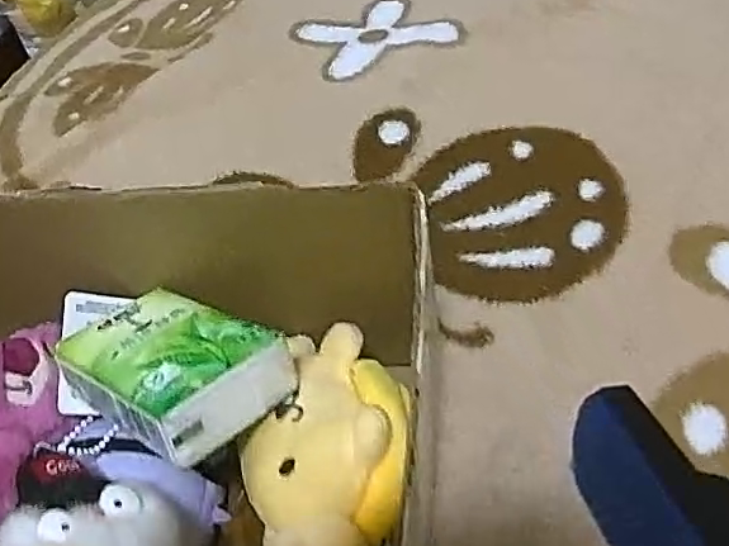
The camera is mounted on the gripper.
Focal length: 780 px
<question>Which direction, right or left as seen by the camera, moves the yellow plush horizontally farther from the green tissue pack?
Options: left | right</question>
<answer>right</answer>
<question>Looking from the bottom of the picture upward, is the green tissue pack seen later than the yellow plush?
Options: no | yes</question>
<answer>yes</answer>
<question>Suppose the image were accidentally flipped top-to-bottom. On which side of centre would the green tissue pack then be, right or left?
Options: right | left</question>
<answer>left</answer>
